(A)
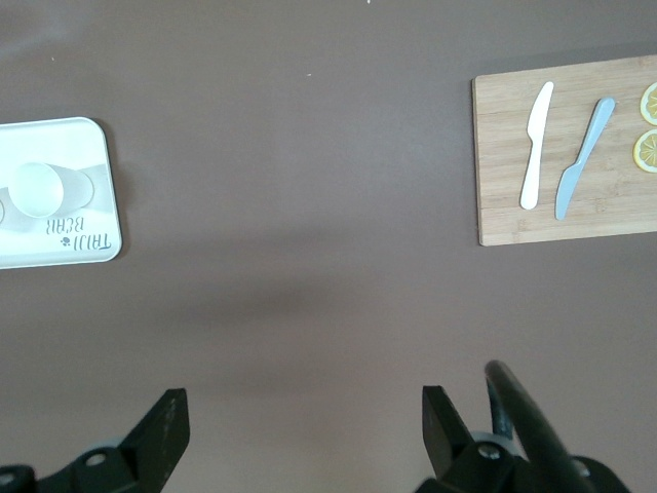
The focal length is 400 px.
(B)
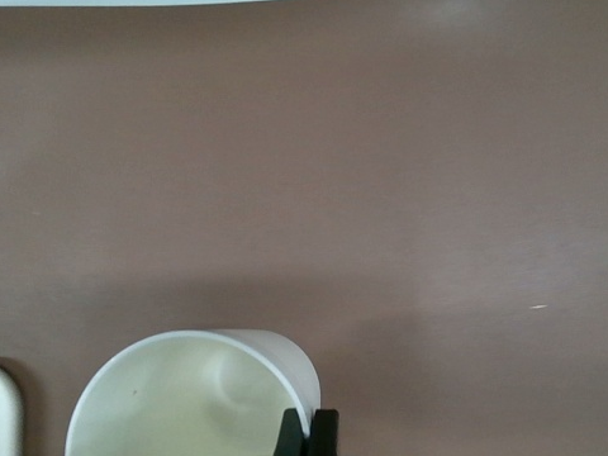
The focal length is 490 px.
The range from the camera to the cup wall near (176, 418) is 7.5 in.
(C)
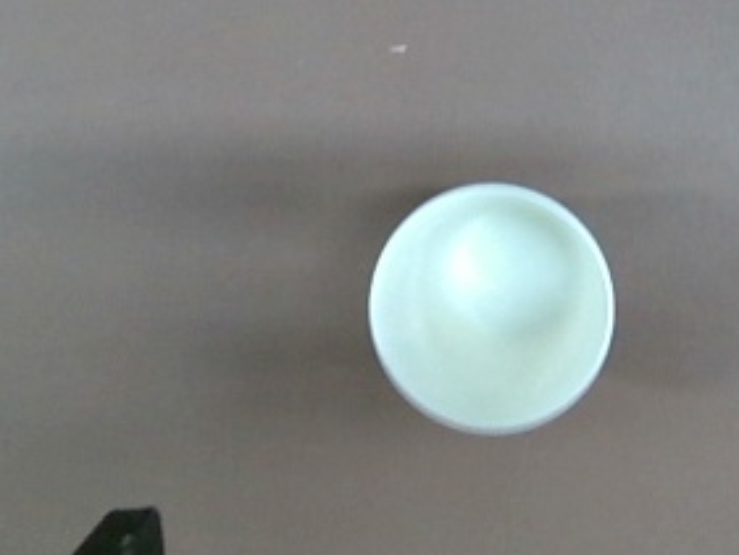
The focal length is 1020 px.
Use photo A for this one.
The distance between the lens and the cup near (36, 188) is 21.8 in.
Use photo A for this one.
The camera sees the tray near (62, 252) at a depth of 24.9 in.
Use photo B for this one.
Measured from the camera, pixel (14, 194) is 13.0 in away.
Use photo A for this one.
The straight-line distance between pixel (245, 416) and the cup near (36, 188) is 18.4 in.
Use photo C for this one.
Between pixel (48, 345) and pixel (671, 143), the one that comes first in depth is pixel (671, 143).
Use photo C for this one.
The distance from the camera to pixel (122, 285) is 16.9 in.
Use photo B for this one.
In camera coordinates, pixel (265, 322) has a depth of 11.8 in.
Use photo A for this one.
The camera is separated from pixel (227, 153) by 23.4 in.
